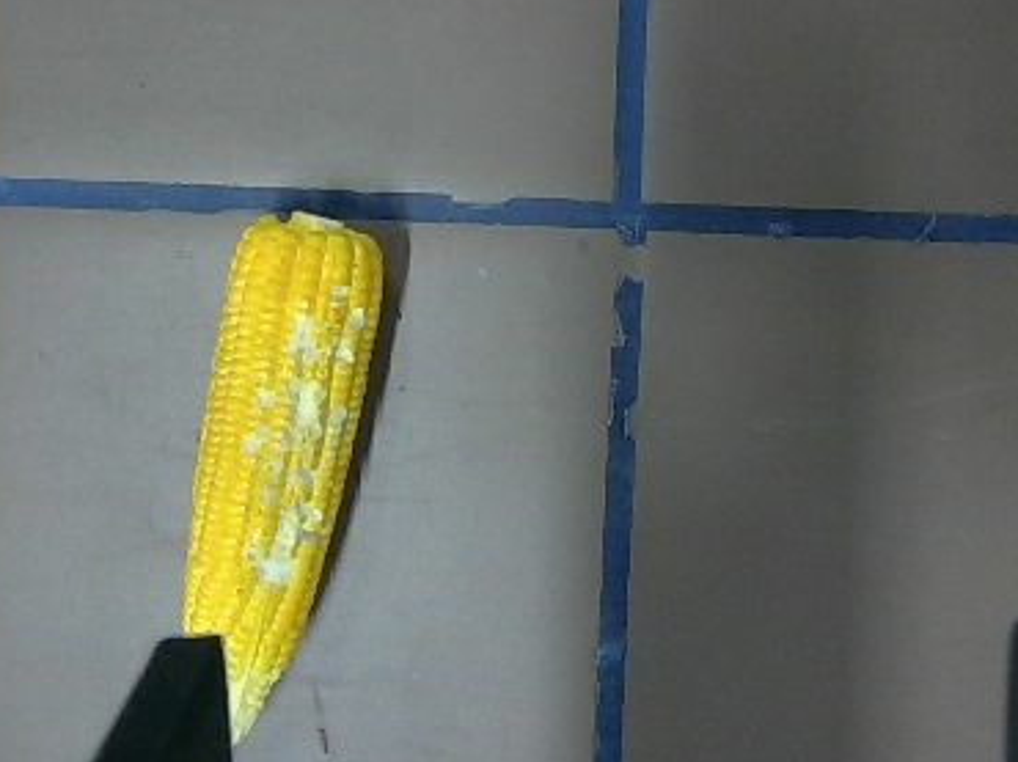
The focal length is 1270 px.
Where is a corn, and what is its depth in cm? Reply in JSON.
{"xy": [309, 279], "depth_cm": 40.7}
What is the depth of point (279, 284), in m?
0.41
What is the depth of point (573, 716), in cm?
45.6
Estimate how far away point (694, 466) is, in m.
0.45
